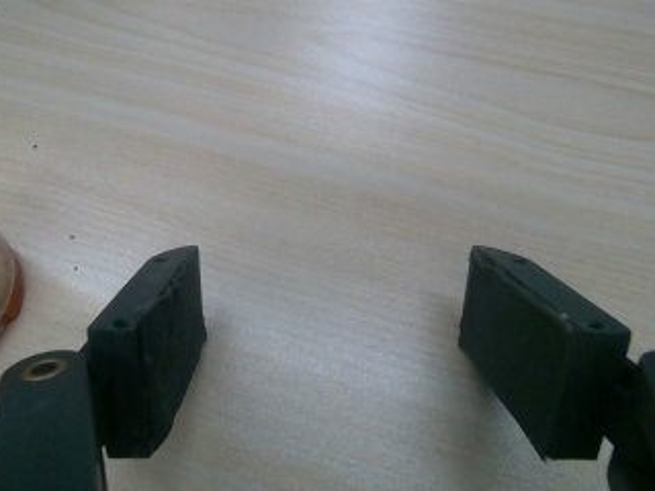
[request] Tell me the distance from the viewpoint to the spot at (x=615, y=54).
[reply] 176 mm
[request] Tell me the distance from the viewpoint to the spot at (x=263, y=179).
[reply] 142 mm
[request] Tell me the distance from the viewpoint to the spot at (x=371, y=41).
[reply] 172 mm
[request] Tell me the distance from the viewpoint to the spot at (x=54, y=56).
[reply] 162 mm
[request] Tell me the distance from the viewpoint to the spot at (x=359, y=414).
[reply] 112 mm
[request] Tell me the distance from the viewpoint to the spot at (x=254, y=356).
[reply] 116 mm
